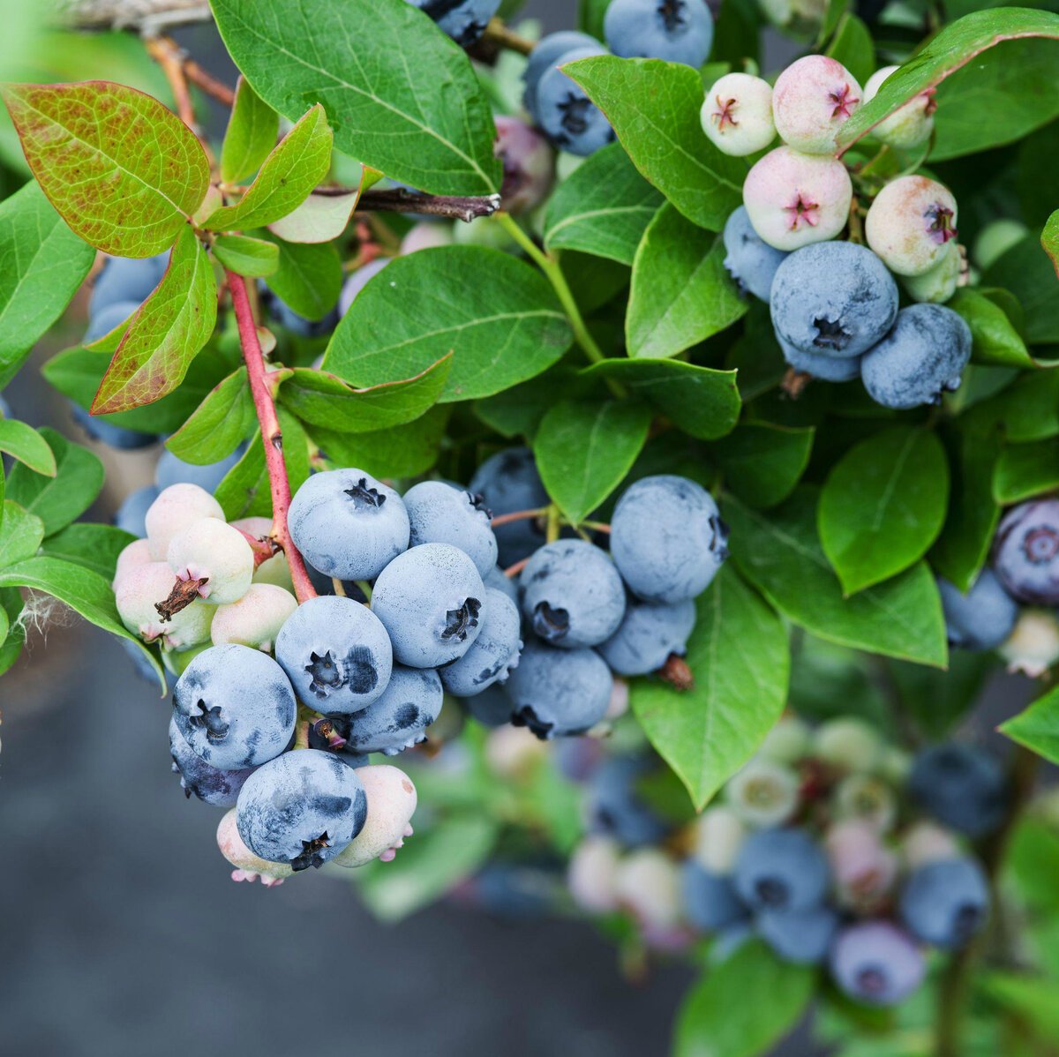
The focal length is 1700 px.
How long is the berry stem attachment at pixel <269, 437> at its longest point, in metres? A rough figure will do. Return JSON.
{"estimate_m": 0.04}
So how far away from us is the berry stem attachment at pixel <269, 437> in this picture, in metres? A rough figure will do. Return JSON.
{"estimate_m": 0.21}
What's the distance from my viewpoint to the unripe white blueberry at pixel <796, 198>, in metres? A rough figure will do. Return JSON.
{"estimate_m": 0.21}
